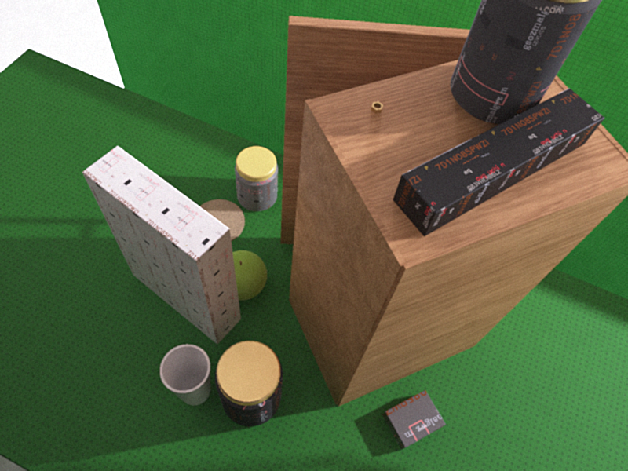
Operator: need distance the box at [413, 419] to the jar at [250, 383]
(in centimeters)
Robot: 26.1 centimeters.
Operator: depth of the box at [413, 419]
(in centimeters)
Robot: 76.9 centimeters.
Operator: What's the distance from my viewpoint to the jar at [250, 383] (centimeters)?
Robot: 66.8 centimeters.
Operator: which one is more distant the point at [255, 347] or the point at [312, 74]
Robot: The point at [255, 347].
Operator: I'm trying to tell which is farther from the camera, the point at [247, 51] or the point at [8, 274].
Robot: The point at [247, 51].
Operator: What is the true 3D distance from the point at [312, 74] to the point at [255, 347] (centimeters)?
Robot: 35.3 centimeters.
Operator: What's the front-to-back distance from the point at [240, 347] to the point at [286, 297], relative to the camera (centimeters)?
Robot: 18.8 centimeters.
